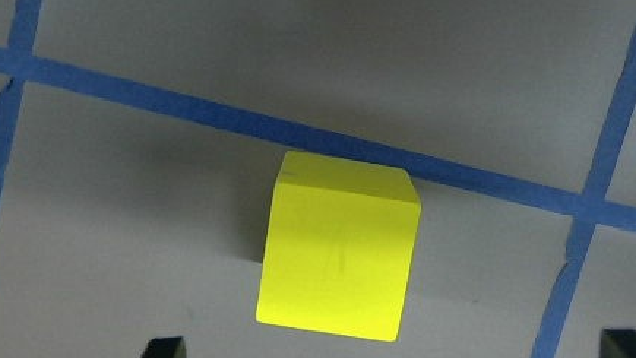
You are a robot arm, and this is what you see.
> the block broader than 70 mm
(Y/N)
N
